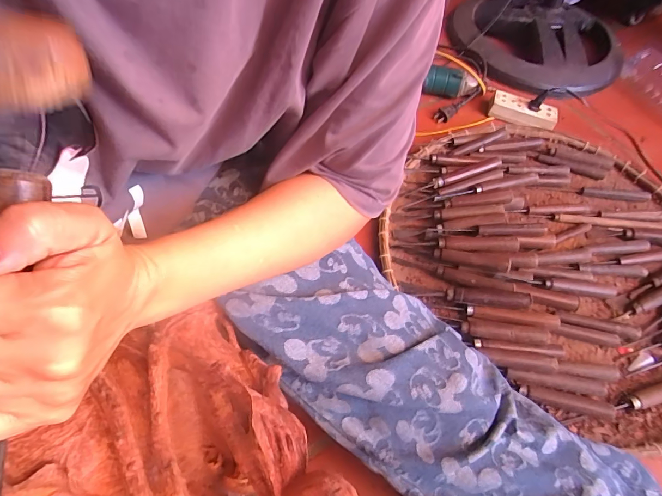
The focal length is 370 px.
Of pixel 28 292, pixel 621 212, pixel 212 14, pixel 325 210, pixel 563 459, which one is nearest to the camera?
pixel 28 292

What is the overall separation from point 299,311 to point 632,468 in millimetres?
380

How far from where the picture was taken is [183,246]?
23.5cm

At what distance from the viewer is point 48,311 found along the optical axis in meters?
0.145

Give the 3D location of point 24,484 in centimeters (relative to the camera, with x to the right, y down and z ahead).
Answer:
(-14.5, 11.3, 18.4)

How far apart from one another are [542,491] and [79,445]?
0.356 meters

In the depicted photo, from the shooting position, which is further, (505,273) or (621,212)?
(621,212)

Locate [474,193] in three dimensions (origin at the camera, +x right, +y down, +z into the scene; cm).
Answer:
(22.7, -8.6, 57.4)

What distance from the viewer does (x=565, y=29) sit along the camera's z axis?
744mm

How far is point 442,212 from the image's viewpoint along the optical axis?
1.849ft

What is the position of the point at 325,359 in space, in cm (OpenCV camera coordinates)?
(-0.4, 9.6, 31.8)

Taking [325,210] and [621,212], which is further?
[621,212]

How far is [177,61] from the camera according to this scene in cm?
19.2

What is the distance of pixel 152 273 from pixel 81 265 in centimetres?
5.8

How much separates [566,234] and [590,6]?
0.708 m

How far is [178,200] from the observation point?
33.1 centimetres

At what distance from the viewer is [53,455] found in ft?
0.670

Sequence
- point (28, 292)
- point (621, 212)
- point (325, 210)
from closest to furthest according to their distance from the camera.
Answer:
point (28, 292), point (325, 210), point (621, 212)

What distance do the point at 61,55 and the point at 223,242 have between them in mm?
131

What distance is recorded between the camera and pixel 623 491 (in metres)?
0.333

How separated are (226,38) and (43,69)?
8.4cm

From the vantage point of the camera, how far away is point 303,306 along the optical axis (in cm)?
31.4

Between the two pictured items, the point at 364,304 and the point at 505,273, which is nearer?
the point at 364,304
